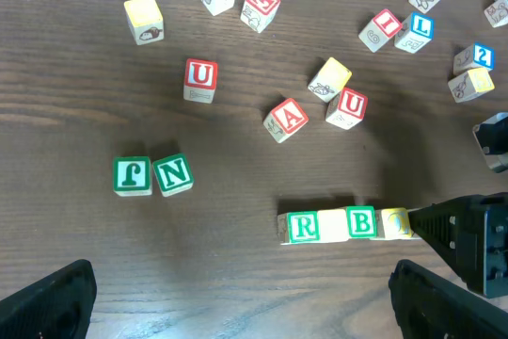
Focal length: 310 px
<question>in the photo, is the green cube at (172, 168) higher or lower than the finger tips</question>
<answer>In the photo, the green cube at (172, 168) appears higher than the finger tips.</answer>
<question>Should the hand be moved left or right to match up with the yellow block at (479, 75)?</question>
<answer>Going by the photo, right.</answer>
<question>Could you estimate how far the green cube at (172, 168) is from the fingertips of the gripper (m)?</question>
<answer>About 0.186m.</answer>
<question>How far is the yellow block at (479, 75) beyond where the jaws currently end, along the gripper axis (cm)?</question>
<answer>31.0cm or so.</answer>
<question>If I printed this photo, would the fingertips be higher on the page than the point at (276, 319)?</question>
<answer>Yes.</answer>
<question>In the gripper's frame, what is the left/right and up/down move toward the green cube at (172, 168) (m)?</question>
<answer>The gripper should go 0.059m left and 0.045m down.</answer>
